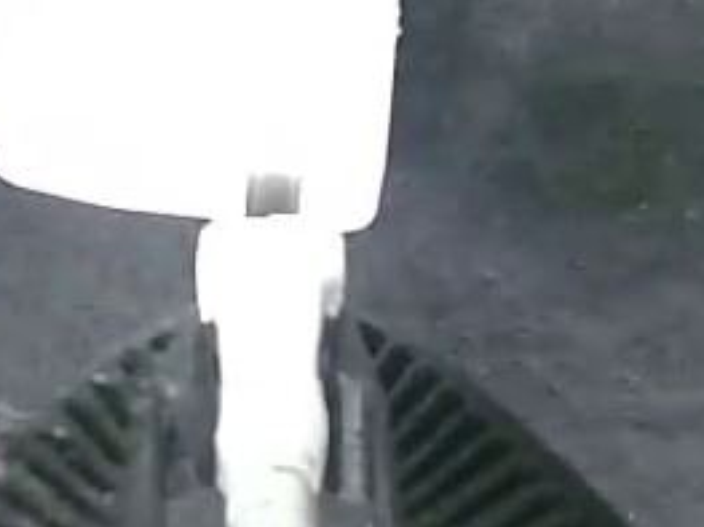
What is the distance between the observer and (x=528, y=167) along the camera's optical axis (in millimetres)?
160

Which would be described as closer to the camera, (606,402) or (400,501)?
(400,501)

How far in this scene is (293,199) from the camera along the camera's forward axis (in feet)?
0.452

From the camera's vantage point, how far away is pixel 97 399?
0.378 ft

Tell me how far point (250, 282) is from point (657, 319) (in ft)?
0.233

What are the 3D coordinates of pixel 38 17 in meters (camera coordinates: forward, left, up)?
(0.137, 0.036, 0.028)

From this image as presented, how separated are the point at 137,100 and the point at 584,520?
6.9cm

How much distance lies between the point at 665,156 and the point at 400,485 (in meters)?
0.071

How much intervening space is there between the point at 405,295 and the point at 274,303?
0.051m

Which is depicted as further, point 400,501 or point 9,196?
point 9,196

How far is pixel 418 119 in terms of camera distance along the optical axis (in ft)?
0.517

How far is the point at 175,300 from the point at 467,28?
0.064 meters

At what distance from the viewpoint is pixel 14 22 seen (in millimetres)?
137

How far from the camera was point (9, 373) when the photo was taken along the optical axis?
0.198m

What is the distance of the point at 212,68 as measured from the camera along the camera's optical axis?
0.440 ft

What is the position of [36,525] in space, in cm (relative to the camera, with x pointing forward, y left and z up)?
(9.9, 2.5, -2.1)

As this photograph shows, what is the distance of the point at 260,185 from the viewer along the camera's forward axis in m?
0.138

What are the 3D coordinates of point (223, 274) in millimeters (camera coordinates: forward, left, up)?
(131, 14, -1)

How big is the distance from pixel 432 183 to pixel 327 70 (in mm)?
35

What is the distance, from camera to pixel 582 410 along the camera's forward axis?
0.189 metres
